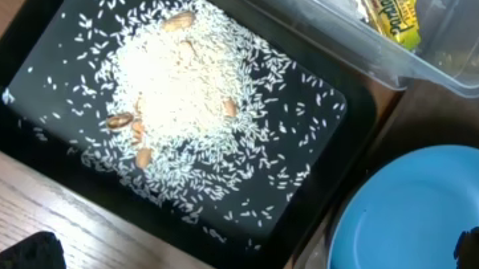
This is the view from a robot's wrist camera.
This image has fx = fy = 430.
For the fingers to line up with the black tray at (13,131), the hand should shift 19.3 centimeters left.
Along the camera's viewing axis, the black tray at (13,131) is 33.8 centimeters out.
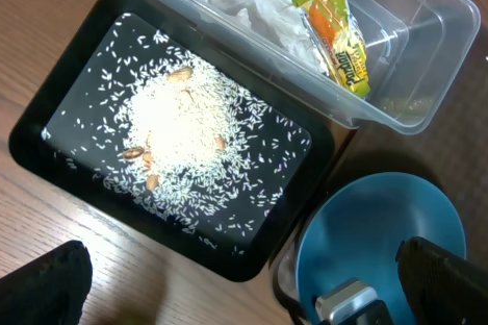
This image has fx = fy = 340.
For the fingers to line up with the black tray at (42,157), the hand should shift 19.7 centimeters left.
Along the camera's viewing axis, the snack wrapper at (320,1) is 32.8 centimeters out.
